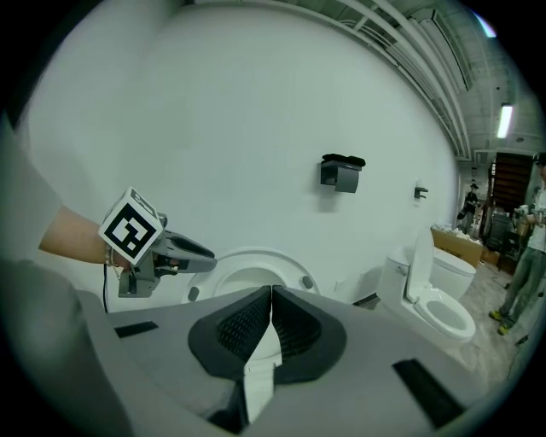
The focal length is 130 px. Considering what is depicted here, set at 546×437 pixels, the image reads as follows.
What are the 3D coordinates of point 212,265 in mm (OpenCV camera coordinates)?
(-114, 83, 222)

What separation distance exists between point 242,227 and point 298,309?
0.507 m

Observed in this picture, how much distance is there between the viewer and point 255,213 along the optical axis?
554mm

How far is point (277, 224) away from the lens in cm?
58.5

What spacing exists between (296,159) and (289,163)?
0.129ft

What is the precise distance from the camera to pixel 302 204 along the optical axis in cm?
59.2

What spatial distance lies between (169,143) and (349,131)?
2.897 feet

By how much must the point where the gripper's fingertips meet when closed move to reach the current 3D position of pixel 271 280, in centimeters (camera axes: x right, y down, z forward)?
(0.3, 9.4, 19.3)

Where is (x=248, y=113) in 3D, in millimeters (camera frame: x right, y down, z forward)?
(-106, -458, 451)

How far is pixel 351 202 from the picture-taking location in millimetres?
654

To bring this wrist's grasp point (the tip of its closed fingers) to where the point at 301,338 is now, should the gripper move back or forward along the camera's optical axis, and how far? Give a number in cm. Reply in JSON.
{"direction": "back", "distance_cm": 4.3}

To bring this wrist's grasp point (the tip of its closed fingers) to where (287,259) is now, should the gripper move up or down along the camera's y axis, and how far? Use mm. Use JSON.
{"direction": "down", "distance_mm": 42}

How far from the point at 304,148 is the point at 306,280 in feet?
1.759

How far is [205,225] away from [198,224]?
0.031 m

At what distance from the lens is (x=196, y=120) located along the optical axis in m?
0.410

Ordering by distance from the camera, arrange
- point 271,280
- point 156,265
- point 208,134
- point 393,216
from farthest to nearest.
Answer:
point 393,216
point 208,134
point 271,280
point 156,265

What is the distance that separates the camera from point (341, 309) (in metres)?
0.064

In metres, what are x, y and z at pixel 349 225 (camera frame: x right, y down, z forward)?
(0.436, 0.030, 0.680)

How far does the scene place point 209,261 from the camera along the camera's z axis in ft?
0.702

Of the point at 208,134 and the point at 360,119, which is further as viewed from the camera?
the point at 360,119

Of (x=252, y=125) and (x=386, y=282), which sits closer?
(x=252, y=125)

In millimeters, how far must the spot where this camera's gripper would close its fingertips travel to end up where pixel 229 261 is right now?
197

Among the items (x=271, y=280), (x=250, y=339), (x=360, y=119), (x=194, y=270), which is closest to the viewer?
(x=250, y=339)

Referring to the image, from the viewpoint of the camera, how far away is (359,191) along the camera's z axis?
65.1cm

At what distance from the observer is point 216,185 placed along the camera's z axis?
1.617 ft

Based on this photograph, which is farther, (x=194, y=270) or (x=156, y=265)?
(x=194, y=270)

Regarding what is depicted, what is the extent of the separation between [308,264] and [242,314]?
65.7cm
